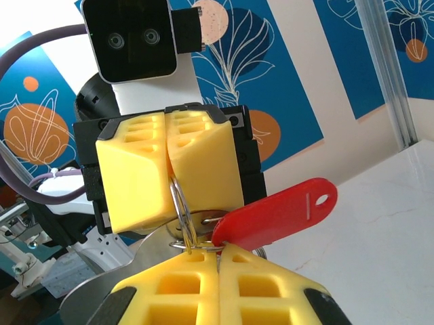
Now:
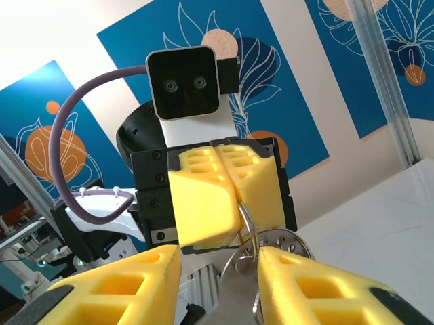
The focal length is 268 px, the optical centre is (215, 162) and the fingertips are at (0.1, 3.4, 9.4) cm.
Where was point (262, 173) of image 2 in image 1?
[208, 141]
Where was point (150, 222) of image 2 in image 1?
[101, 203]
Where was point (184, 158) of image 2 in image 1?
[123, 125]
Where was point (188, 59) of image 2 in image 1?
[136, 7]
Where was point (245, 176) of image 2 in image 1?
[185, 144]
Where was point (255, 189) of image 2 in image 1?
[196, 162]
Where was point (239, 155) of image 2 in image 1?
[190, 121]
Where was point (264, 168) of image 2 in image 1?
[212, 135]
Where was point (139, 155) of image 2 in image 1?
[82, 125]
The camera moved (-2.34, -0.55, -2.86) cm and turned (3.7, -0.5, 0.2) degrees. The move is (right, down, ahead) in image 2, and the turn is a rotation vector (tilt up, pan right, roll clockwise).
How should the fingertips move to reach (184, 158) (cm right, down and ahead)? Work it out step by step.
In image 1: (123, 125)
Lens distortion: small
Corrected for the turn = (123, 125) rotated by (-3.7, 0.5, -0.2) degrees = (126, 143)
Parallax in x = 126 - 184 = -58 px
Pixels from centre = 126 - 215 = -89 px
Depth = (focal length * move right - pixels from centre * move ahead) / parallax = (268 * (-2.34) - (-89) * (-2.86)) / (-58) = (-627.12 - 254.54) / (-58) = -881.66 / (-58) = 15.2 cm
Right of the camera = (x - centre x) * depth / focal length = (184 - 215) * 15.2 / 268 = -1.8 cm
Down from the camera = (y - centre y) * depth / focal length = (158 - 162) * 15.2 / 268 = -0.2 cm
From the fingertips = (right, down, depth) - fingertips = (-1.8, -0.2, 15.2) - (0.1, 3.4, 9.4) = (-1.9, -3.6, 5.8) cm
Would closing now pinch that exact spot? no
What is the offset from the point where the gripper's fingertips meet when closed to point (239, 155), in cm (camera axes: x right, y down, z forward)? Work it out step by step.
In image 1: (190, 121)
Lens distortion: small
Corrected for the turn = (190, 121) rotated by (-3.7, 0.5, -0.2) degrees = (192, 139)
Parallax in x = 192 - 239 = -47 px
Pixels from centre = 192 - 215 = -23 px
Depth = (focal length * move right - pixels from centre * move ahead) / parallax = (268 * (-2.34) - (-23) * (-2.86)) / (-47) = (-627.12 - 65.78) / (-47) = -692.9 / (-47) = 14.7 cm
Right of the camera = (x - centre x) * depth / focal length = (239 - 215) * 14.7 / 268 = 1.3 cm
Down from the camera = (y - centre y) * depth / focal length = (155 - 162) * 14.7 / 268 = -0.4 cm
From the fingertips = (right, down, depth) - fingertips = (1.3, -0.4, 14.7) - (0.1, 3.4, 9.4) = (1.2, -3.8, 5.3) cm
Would closing now pinch that exact spot? no
